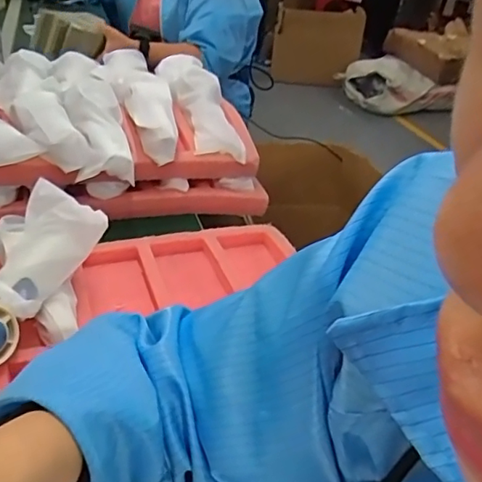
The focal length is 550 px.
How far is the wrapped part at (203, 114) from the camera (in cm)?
81.6
